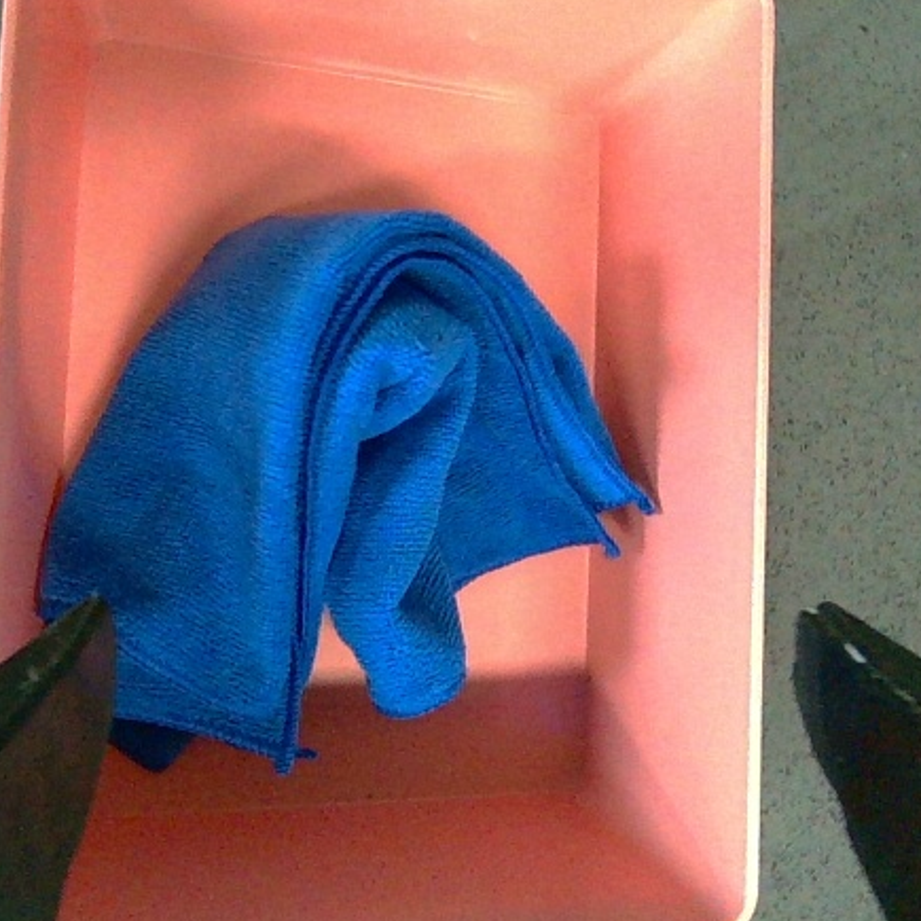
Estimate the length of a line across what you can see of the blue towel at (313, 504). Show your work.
True span ≈ 16.8 cm
Opposite edges: (155, 325), (464, 676)
Apparent span = sqrt((464 - 155)^2 + (676 - 325)^2) = 468 px
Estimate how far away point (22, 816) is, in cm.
7.7
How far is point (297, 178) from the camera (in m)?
0.352
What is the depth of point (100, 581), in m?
0.286
